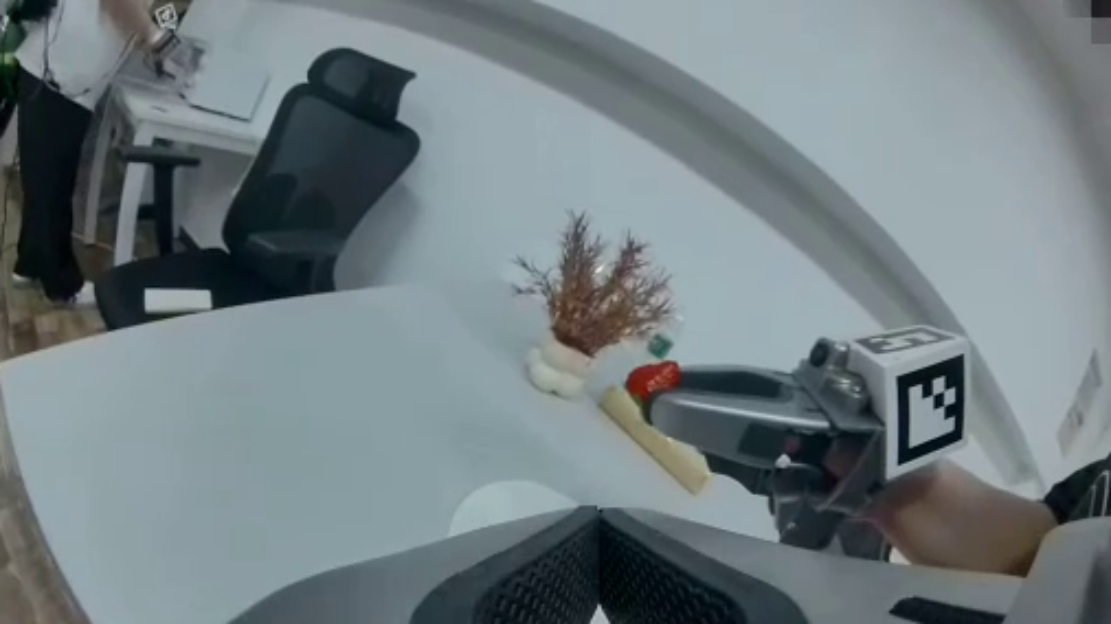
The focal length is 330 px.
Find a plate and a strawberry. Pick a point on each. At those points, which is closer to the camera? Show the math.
Plate: at (512, 506), depth ≈ 25.8 cm
Strawberry: at (648, 376), depth ≈ 19.9 cm
Depths: 19.9 < 25.8
Closer: strawberry
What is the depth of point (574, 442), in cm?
41.6
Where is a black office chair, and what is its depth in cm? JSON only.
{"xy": [310, 194], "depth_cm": 70.5}
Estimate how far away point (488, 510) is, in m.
0.241
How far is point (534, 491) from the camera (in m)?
0.287
